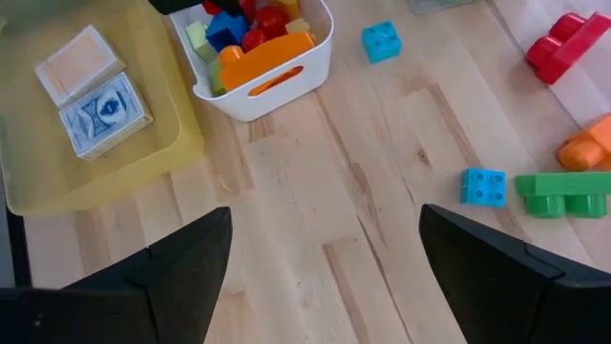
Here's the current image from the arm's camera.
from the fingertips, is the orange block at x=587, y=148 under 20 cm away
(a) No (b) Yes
a
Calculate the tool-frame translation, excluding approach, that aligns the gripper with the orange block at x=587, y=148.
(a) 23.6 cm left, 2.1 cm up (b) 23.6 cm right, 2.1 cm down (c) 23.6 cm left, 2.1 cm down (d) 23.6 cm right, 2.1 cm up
b
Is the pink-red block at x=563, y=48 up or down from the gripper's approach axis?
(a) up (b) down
a
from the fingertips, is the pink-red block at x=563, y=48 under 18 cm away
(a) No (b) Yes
a
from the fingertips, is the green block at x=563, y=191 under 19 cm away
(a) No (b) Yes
a
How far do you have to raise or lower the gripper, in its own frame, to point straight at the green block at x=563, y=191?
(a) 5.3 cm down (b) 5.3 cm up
a
